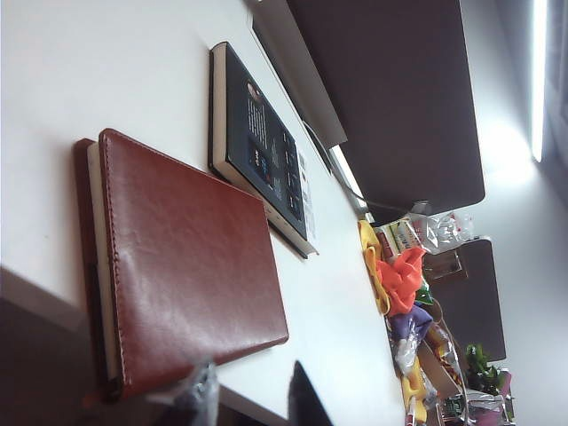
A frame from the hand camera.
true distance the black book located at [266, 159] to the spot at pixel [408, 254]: 712 mm
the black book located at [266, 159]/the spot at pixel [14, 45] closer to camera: the spot at pixel [14, 45]
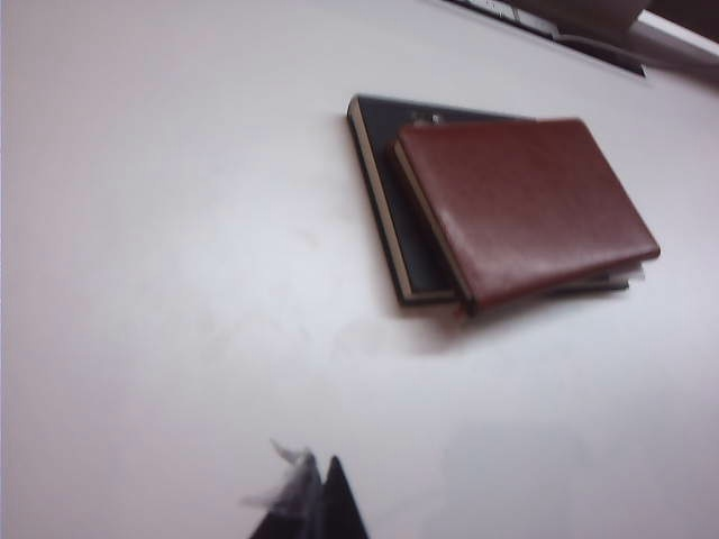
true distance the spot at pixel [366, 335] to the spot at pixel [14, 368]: 193 mm
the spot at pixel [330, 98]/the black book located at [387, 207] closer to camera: the black book located at [387, 207]
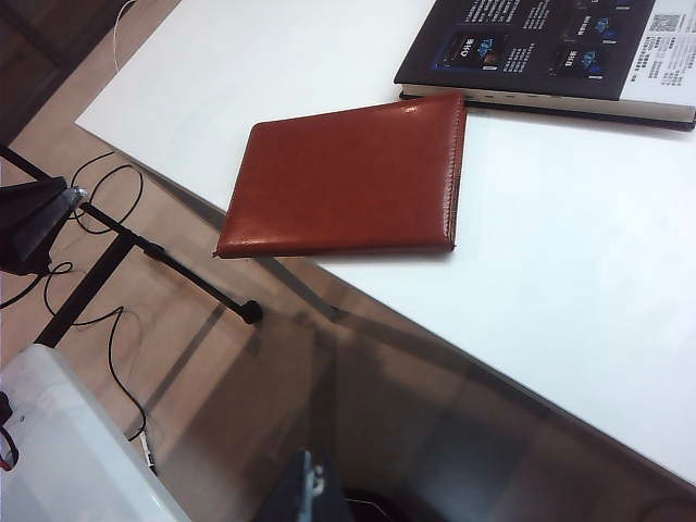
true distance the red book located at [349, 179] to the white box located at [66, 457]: 360 mm
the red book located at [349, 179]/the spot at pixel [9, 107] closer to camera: the red book located at [349, 179]
